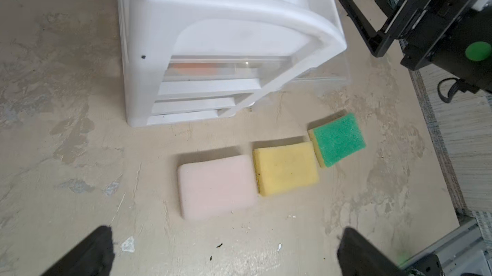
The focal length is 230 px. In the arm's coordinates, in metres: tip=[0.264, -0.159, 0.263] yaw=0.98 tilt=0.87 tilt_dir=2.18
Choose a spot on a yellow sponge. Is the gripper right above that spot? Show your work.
Yellow sponge: pixel (286, 165)
Where the gripper would land: (157, 206)
Error right in the image ≈ 0.200 m
Error up in the image ≈ 0.055 m
Image right, in the arm's axes = (cos(yaw), sin(yaw)) = (cos(0.98), sin(0.98)) = (0.557, 0.830)
Image up, in the arm's axes = (-sin(yaw), cos(yaw)) = (-0.830, 0.557)
Move = error right × image right + error up × image up = 0.200 × (0.557, 0.830) + 0.055 × (-0.830, 0.557) = (0.066, 0.197) m
Target = tip + move = (0.264, -0.159) + (0.066, 0.197) = (0.330, 0.038) m
Length of the move = √(0.066² + 0.197²) = 0.208 m
Lined up (within 0.02 m)? 0.208 ≥ 0.02, so no
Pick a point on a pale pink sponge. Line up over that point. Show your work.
Pale pink sponge: pixel (217, 184)
Where the gripper would land: (157, 206)
Error right in the image ≈ 0.085 m
Error up in the image ≈ 0.027 m
Image right, in the arm's axes = (cos(yaw), sin(yaw)) = (cos(0.98), sin(0.98)) = (0.557, 0.830)
Image up, in the arm's axes = (-sin(yaw), cos(yaw)) = (-0.830, 0.557)
Move = error right × image right + error up × image up = 0.085 × (0.557, 0.830) + 0.027 × (-0.830, 0.557) = (0.025, 0.086) m
Target = tip + move = (0.264, -0.159) + (0.025, 0.086) = (0.289, -0.073) m
Length of the move = √(0.025² + 0.086²) = 0.090 m
Lined up before the move (within 0.02 m)? 0.090 ≥ 0.02, so no
